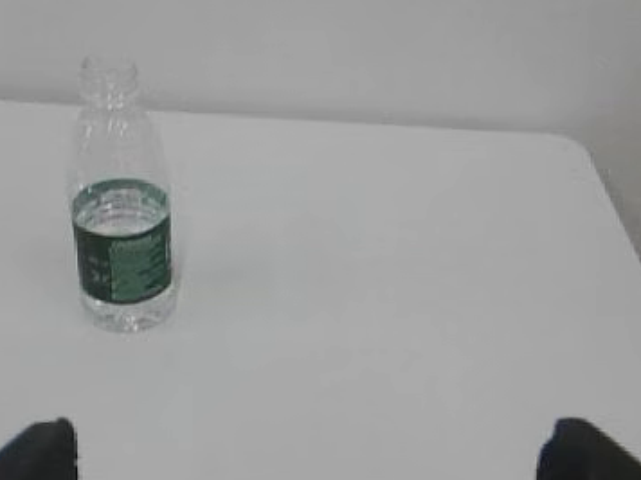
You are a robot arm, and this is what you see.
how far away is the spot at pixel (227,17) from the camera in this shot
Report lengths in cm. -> 73.9 centimeters
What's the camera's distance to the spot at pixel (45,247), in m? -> 0.606 meters
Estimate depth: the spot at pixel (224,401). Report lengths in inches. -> 20.0 inches
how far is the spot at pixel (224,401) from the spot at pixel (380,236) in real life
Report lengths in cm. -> 19.8 centimeters
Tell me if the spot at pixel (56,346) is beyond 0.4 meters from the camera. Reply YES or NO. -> YES
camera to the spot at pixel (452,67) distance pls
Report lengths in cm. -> 76.8 centimeters
